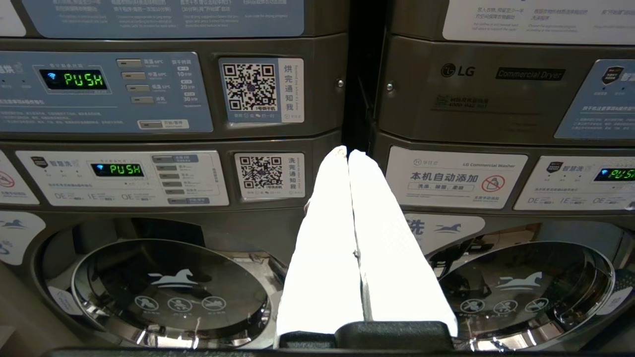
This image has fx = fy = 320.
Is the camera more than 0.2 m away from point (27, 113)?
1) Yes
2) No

1

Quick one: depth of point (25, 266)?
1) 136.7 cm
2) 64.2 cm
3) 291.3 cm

2

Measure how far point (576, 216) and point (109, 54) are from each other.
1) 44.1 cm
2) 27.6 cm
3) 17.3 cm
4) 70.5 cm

4

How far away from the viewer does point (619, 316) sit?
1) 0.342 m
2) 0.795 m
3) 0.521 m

2

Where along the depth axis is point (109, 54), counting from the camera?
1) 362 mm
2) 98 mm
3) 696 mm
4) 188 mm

1

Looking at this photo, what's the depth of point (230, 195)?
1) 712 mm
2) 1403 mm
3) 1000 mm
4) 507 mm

4

